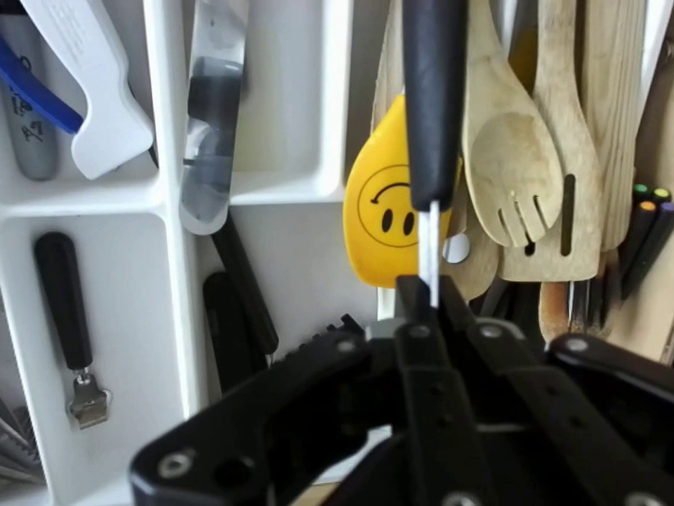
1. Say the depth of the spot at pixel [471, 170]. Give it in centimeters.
around 27 centimeters
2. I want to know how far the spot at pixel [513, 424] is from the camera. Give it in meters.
around 0.10 meters
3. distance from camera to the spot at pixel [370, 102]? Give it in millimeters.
around 313 millimeters
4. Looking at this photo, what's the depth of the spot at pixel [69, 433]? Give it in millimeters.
around 371 millimeters
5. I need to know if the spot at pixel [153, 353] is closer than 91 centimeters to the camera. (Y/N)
Y
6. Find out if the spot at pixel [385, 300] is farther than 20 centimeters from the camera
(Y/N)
Y
